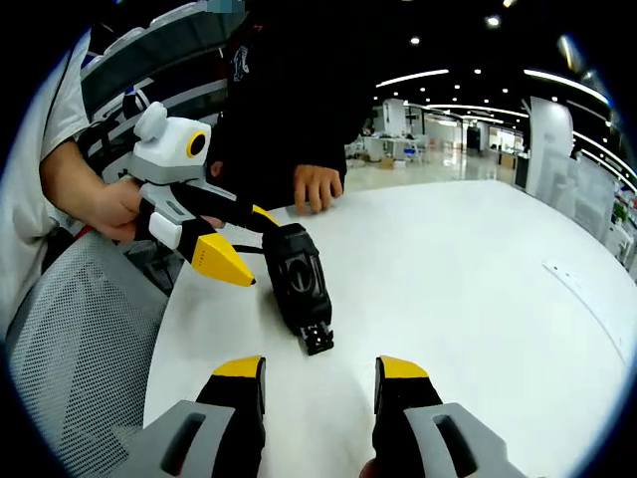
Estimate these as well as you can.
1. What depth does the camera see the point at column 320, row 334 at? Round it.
0.18 m.
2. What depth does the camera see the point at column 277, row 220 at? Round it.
0.48 m.
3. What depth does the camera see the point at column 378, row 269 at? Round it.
0.27 m.
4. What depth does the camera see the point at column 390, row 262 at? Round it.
0.28 m.
